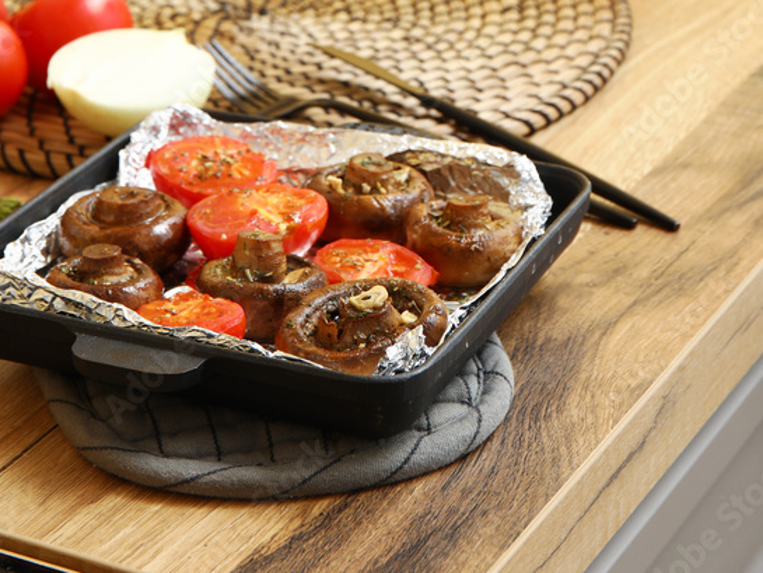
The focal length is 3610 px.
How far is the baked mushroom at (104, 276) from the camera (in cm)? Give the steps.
Endpoints: (57, 262), (162, 294)
Real span ≈ 4.1 cm
Span in the image = √((162 - 57)² + (294 - 262)²) = 110 px
Distance from the camera = focal length × real span / span in the image = 3610 × 4.1 / 110 = 134.6 cm
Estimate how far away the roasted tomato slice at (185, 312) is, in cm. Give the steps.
Endpoints: (137, 308), (245, 325)
Real span ≈ 4.0 cm
Span in the image = √((245 - 137)² + (325 - 308)²) = 109 px
Distance from the camera = focal length × real span / span in the image = 3610 × 4.0 / 109 = 132.5 cm
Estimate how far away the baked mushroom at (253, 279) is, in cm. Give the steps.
Endpoints: (200, 267), (274, 337)
Real span ≈ 3.8 cm
Span in the image = √((274 - 200)² + (337 - 267)²) = 102 px
Distance from the camera = focal length × real span / span in the image = 3610 × 3.8 / 102 = 134.5 cm
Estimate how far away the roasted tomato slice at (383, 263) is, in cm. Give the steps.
Endpoints: (313, 260), (429, 264)
Real span ≈ 4.4 cm
Span in the image = √((429 - 313)² + (264 - 260)²) = 116 px
Distance from the camera = focal length × real span / span in the image = 3610 × 4.4 / 116 = 136.9 cm
